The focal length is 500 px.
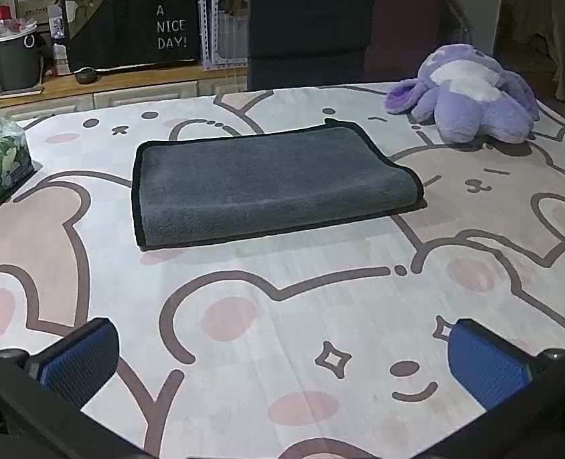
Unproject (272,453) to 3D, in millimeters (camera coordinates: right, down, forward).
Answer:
(-6, 149, 309)

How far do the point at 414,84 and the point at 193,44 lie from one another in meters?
1.67

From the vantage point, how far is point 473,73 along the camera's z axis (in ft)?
2.21

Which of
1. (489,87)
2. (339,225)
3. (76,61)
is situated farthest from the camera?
(76,61)

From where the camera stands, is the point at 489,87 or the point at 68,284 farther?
the point at 489,87

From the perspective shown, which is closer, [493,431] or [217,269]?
[493,431]

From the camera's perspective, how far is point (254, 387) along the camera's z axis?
35.0cm

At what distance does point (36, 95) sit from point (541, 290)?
2.17m

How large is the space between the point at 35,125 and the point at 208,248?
0.40 metres

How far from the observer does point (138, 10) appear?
1989mm

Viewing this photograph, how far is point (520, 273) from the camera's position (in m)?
0.45

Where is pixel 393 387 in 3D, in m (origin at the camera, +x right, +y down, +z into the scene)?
(0.082, 0.118, 0.353)

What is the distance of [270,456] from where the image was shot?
1.006 feet

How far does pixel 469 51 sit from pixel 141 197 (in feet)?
1.73

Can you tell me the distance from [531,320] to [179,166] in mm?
407

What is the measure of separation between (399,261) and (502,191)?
0.655 ft

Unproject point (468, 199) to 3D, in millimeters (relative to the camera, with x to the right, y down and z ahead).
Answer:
(215, -33, 549)

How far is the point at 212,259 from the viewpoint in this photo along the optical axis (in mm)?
458

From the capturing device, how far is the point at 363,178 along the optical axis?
1.790 feet

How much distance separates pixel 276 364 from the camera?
1.204ft

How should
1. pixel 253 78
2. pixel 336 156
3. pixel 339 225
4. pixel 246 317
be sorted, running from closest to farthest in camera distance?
1. pixel 246 317
2. pixel 339 225
3. pixel 336 156
4. pixel 253 78

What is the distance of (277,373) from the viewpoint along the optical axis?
0.36 metres

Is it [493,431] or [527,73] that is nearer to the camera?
[493,431]
